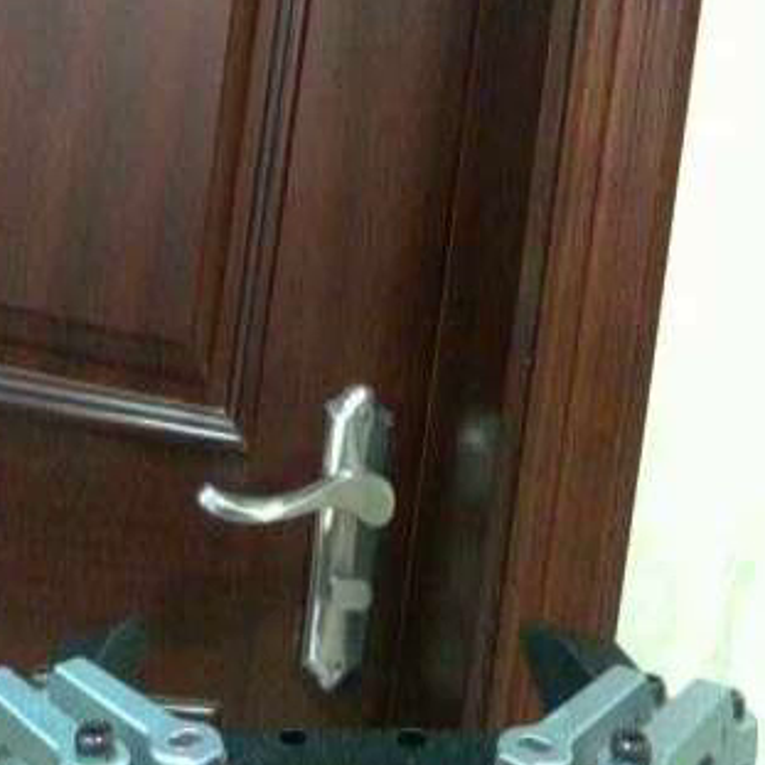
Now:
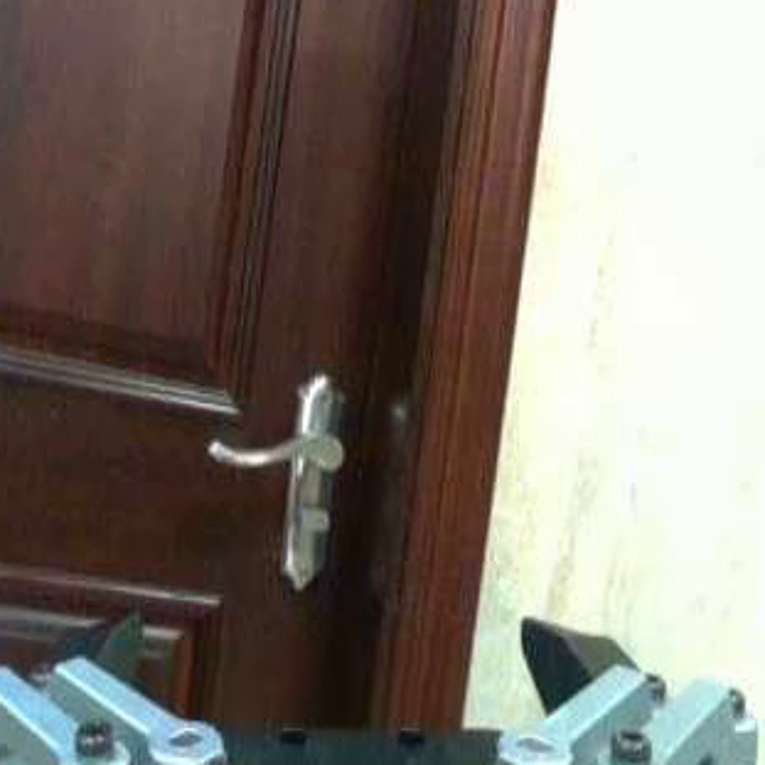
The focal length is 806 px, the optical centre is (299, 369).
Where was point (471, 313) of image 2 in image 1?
[591, 298]
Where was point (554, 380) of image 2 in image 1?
[703, 395]
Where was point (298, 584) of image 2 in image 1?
[327, 682]
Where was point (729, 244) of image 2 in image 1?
out of view
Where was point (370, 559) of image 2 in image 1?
[431, 651]
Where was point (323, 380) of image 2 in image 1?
[362, 392]
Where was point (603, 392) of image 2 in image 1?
out of view
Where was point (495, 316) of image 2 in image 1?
[628, 302]
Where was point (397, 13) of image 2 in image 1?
out of view
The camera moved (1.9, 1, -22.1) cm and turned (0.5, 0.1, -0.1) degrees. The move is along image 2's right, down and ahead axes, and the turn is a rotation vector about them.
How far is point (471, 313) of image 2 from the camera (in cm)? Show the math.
Same point in image 1: (591, 298)
Lens distortion: small, but non-square pixels can throw off triangulation
Depth ≈ 66.3 cm
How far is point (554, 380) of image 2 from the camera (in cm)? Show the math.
Same point in image 1: (703, 395)
Lens distortion: small
Without the rotation = (703, 395) rotated by (-0.5, -0.1, 0.1) degrees = (701, 403)
Disparity in x = 701 - 554 = 147 px
Pixels from centre = 701 - 299 = 402 px
Depth = (focal length · move right - pixels from centre · move ahead) / disparity = (806 · 1.9 - 402 · (-22.1)) / 147 = (1531.4 - (-8884.2)) / 147 = 10415.6 / 147 = 70.9 cm
